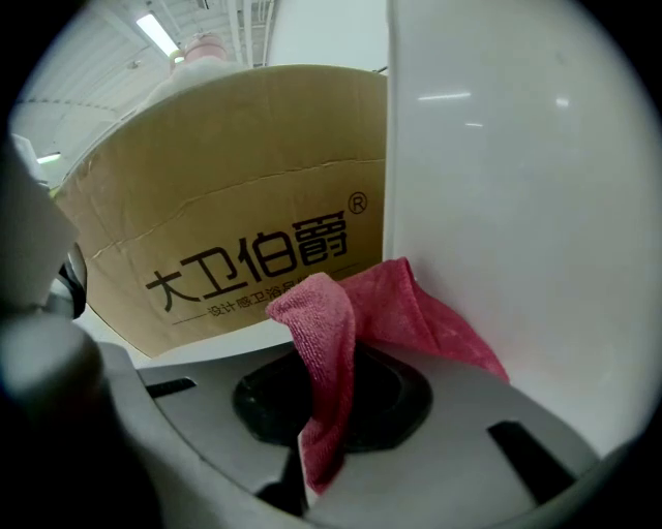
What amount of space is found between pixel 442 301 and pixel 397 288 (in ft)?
0.133

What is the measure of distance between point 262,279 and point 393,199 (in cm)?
21.3

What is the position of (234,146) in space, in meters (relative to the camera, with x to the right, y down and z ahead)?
(-0.111, -0.124, 0.132)

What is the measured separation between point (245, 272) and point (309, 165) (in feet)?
0.572

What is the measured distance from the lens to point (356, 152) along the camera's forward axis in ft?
0.611

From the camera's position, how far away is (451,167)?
7.0 centimetres

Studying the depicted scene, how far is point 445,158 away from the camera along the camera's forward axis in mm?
70

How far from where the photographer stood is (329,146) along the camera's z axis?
171mm

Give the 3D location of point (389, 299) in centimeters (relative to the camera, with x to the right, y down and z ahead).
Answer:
(3.9, 2.9, 10.6)

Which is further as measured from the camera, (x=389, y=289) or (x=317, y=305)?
(x=389, y=289)

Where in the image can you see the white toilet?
(516, 207)

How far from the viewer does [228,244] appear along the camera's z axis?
185 mm

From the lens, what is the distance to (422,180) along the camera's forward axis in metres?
0.091

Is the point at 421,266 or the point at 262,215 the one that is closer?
the point at 421,266

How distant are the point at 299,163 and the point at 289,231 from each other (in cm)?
9.1

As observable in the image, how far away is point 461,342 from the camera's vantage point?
0.094 metres

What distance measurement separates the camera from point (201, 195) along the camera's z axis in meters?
0.143

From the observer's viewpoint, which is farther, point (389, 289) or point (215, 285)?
point (215, 285)

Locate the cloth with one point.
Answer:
[358, 315]
